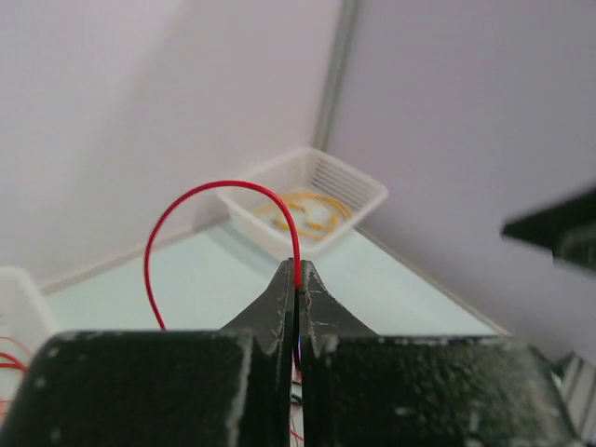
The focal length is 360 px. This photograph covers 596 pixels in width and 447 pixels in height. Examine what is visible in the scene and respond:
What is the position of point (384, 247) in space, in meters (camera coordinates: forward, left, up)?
(0.897, -0.204, -0.052)

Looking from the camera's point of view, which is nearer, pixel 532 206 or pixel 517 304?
pixel 532 206

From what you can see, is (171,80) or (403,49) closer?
(171,80)

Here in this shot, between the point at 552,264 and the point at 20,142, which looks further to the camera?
the point at 552,264

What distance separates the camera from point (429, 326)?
2.330 ft

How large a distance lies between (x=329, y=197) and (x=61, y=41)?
2.138 feet

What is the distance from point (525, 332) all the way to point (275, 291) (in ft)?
2.794

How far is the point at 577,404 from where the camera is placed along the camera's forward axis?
2.075 ft

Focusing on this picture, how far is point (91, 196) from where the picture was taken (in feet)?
2.001

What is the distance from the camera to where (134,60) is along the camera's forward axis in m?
0.542

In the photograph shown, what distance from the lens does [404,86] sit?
2.518ft

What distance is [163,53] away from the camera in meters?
0.566

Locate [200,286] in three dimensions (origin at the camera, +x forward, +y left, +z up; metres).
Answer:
(0.692, 0.191, -0.115)

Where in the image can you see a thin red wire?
(186, 196)

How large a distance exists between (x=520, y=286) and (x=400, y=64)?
52.2 centimetres

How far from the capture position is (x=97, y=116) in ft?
1.793

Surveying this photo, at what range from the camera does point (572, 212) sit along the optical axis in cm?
25.7

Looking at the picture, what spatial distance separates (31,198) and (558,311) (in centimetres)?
95.2
